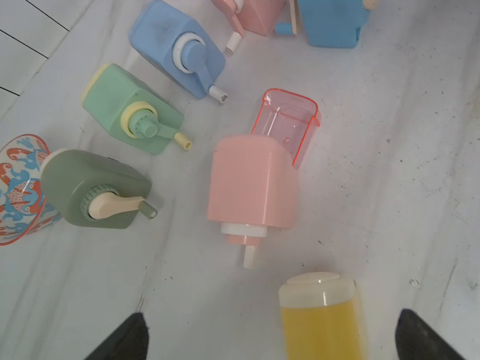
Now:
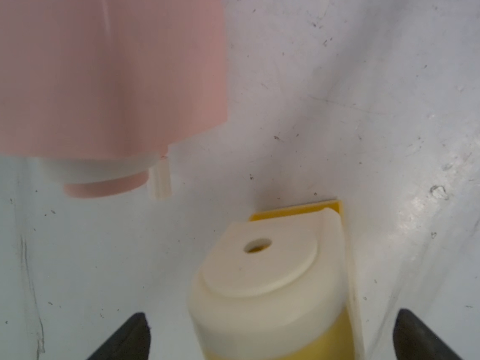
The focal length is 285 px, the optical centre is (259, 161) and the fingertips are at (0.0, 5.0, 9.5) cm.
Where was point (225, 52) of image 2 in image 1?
[296, 194]
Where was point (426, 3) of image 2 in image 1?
[395, 182]
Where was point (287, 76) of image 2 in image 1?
[327, 209]
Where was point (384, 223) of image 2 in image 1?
[384, 298]
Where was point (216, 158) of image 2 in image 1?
[283, 251]
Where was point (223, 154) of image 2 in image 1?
[288, 249]
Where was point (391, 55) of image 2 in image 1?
[380, 204]
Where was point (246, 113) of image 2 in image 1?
[304, 226]
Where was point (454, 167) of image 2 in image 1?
[421, 269]
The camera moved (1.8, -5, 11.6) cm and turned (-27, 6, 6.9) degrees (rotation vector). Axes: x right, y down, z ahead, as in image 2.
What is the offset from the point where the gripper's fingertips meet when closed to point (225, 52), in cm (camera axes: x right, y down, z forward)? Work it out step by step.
In image 1: (296, 194)
Lens distortion: small
Corrected for the turn = (296, 194) rotated by (27, -6, -6.9) degrees = (262, 52)
Disparity in x = 262 - 225 = 37 px
Pixels from centre = 262 - 259 = 3 px
Depth = (focal length · move right - pixels from centre · move ahead) / disparity = (285 · 1.8 - 3 · 11.6) / 37 = (513 - 34.8) / 37 = 478.2 / 37 = 12.9 cm
Right of the camera ≈ -1.6 cm
Down from the camera ≈ -4.6 cm
From the fingertips = (right, down, depth) - fingertips = (-1.6, -4.6, 12.9) - (0.0, 5.0, 9.5) = (-1.6, -9.6, 3.4) cm
Between the fingers? no
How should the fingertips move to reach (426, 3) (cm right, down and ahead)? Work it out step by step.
In image 1: (395, 182)
Lens distortion: small
Corrected for the turn = (395, 182) rotated by (27, -6, -6.9) degrees = (363, 27)
Disparity in x = 363 - 426 = -63 px
Pixels from centre = 363 - 259 = 104 px
Depth = (focal length · move right - pixels from centre · move ahead) / disparity = (285 · 1.8 - 104 · 11.6) / (-63) = (513 - 1206.4) / (-63) = -693.4 / (-63) = 11.0 cm
Right of the camera ≈ 6.4 cm
Down from the camera ≈ -5.7 cm
From the fingertips = (right, down, depth) - fingertips = (6.4, -5.7, 11.0) - (0.0, 5.0, 9.5) = (6.4, -10.7, 1.5) cm
Between the fingers? no
